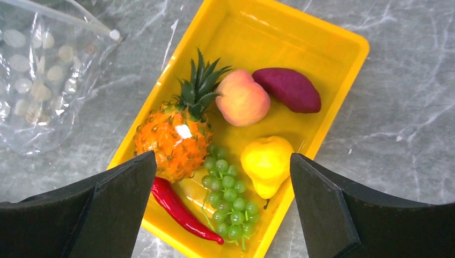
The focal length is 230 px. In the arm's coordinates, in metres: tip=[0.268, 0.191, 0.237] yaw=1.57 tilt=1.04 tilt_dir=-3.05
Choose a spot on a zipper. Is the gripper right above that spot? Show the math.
Zipper: pixel (46, 12)
Where the gripper would land: (246, 161)
Offset right in the image ≈ -0.294 m
Offset up in the image ≈ 0.221 m
Image right, in the arm's axes = (cos(yaw), sin(yaw)) = (cos(1.57), sin(1.57)) = (0.001, 1.000)
Image up, in the arm's axes = (-sin(yaw), cos(yaw)) = (-1.000, 0.001)
Move = offset right * image right + offset up * image up = -0.294 * (0.001, 1.000) + 0.221 * (-1.000, 0.001) = (-0.221, -0.294) m
Target = tip + move = (0.268, 0.191) + (-0.221, -0.294) = (0.047, -0.103) m
Length of the move = sqrt((-0.221)^2 + (-0.294)^2) = 0.368 m
Lined up (within 0.02 m)? 0.368 >= 0.02, so no
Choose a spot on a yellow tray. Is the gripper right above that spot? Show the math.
Yellow tray: pixel (258, 33)
Where the gripper would land: (246, 161)
Offset right in the image ≈ 0.017 m
Offset up in the image ≈ 0.217 m
Image right, in the arm's axes = (cos(yaw), sin(yaw)) = (cos(1.57), sin(1.57)) = (0.001, 1.000)
Image up, in the arm's axes = (-sin(yaw), cos(yaw)) = (-1.000, 0.001)
Move = offset right * image right + offset up * image up = 0.017 * (0.001, 1.000) + 0.217 * (-1.000, 0.001) = (-0.217, 0.017) m
Target = tip + move = (0.268, 0.191) + (-0.217, 0.017) = (0.051, 0.208) m
Length of the move = sqrt((-0.217)^2 + 0.017^2) = 0.218 m
Lined up (within 0.02 m)? 0.218 >= 0.02, so no
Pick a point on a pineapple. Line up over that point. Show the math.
Pineapple: pixel (174, 131)
Where the gripper would land: (246, 161)
Offset right in the image ≈ -0.088 m
Offset up in the image ≈ 0.037 m
Image right, in the arm's axes = (cos(yaw), sin(yaw)) = (cos(1.57), sin(1.57)) = (0.001, 1.000)
Image up, in the arm's axes = (-sin(yaw), cos(yaw)) = (-1.000, 0.001)
Move = offset right * image right + offset up * image up = -0.088 * (0.001, 1.000) + 0.037 * (-1.000, 0.001) = (-0.037, -0.088) m
Target = tip + move = (0.268, 0.191) + (-0.037, -0.088) = (0.231, 0.103) m
Length of the move = sqrt((-0.037)^2 + (-0.088)^2) = 0.095 m
Lined up before the move (within 0.02 m)? 0.095 >= 0.02, so no
